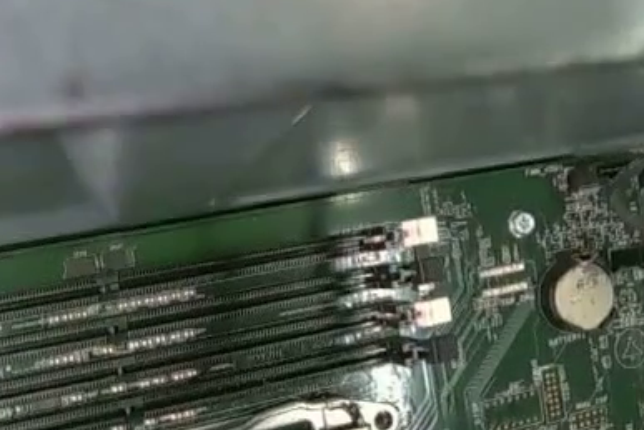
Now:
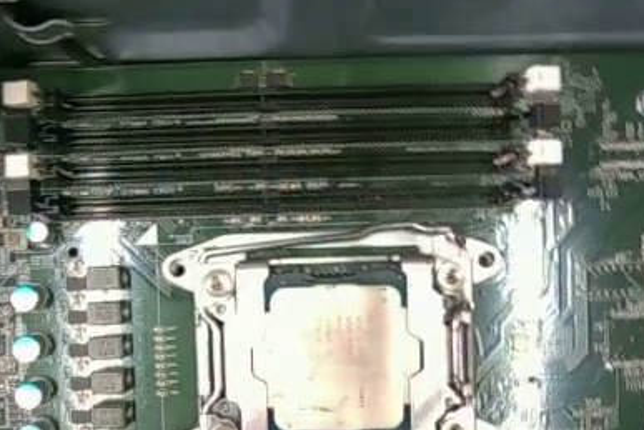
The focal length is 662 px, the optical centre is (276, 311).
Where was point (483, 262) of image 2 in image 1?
[380, 424]
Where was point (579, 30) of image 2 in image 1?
[447, 165]
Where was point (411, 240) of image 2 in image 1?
[301, 417]
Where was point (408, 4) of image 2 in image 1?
[266, 182]
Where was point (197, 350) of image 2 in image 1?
out of view
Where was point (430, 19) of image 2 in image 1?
[289, 184]
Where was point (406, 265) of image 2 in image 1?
out of view
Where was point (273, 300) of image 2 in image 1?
out of view
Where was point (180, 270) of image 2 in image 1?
out of view
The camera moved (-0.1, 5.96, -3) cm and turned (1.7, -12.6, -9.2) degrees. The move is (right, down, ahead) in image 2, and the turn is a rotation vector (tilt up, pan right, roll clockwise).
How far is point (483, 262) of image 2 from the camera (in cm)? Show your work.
Match in image 1: (380, 424)
Lens distortion: small
Without the rotation = (380, 424) rotated by (-1.7, 12.6, 9.2) degrees = (515, 480)
Shift in y = 480 - 262 = 218 px
Pixels from centre = 480 - 311 = 169 px
Depth = (focal length * move down - pixels from centre * move ahead) / shift = (662 * 5.96 - 169 * (-3)) / 218 = (3945.52 - (-507)) / 218 = 4452.52 / 218 = 20.4 cm
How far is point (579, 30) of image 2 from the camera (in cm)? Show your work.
Match in image 1: (447, 165)
Lens distortion: small
Without the rotation = (447, 165) rotated by (-1.7, 12.6, 9.2) degrees = (635, 217)
Shift in y = 217 - 30 = 187 px
Pixels from centre = 217 - 311 = -94 px
Depth = (focal length * move down - pixels from centre * move ahead) / shift = (662 * 5.96 - (-94) * (-3)) / 187 = (3945.52 - 282) / 187 = 3663.52 / 187 = 19.6 cm
